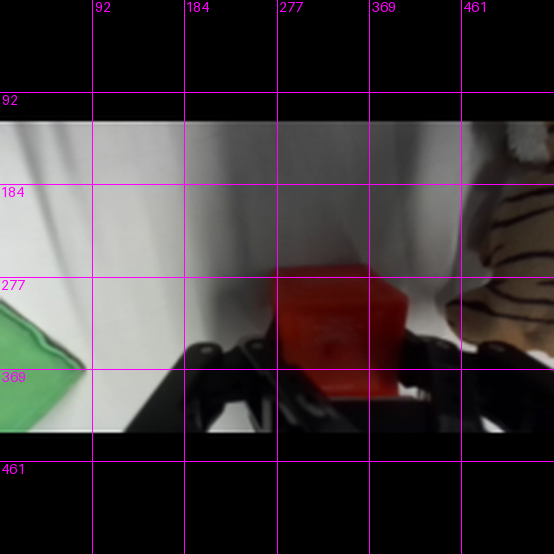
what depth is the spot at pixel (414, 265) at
Around 17.1 cm.

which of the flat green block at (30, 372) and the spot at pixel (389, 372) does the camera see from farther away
Looks like the flat green block at (30, 372).

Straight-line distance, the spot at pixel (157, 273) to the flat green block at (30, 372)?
9.5 cm

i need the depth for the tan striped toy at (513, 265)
13.3 cm, roughly.

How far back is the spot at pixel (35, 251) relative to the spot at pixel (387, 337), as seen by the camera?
4.2 cm, approximately.

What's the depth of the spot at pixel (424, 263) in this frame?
Roughly 17.1 cm.

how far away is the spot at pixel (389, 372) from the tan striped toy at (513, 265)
Around 7.4 cm, point to point.

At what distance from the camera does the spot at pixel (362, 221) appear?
Estimated at 16.3 cm.

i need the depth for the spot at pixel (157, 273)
Its depth is about 17.0 cm.

